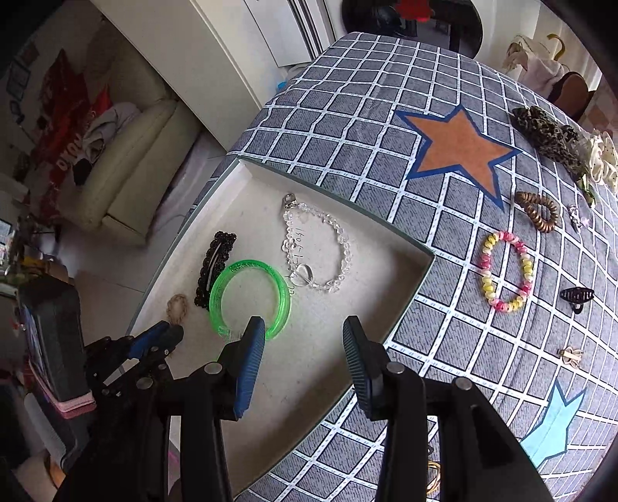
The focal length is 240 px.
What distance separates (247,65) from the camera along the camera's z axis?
54.4 cm

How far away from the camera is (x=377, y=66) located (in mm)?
257

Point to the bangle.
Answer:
[251,267]

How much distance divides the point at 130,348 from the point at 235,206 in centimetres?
18.1

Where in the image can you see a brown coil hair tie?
(539,211)

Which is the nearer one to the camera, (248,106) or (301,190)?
(301,190)

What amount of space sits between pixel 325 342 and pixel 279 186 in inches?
6.04

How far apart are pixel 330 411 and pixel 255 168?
226 millimetres

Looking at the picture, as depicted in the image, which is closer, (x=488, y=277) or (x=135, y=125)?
(x=488, y=277)

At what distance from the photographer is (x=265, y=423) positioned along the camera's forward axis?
0.178m

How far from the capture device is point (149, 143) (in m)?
0.701

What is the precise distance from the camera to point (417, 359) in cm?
16.2

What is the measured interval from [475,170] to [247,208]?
0.245 metres

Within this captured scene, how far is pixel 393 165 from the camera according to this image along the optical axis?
0.686ft

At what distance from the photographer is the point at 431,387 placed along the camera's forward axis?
69mm

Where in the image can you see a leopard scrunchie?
[549, 131]

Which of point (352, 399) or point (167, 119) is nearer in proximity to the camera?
point (352, 399)

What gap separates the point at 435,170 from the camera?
0.642 feet

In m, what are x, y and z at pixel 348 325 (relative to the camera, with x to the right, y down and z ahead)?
(0.022, 0.030, 0.109)

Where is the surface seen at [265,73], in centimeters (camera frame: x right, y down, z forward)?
(-13.7, -69.3, 65.5)
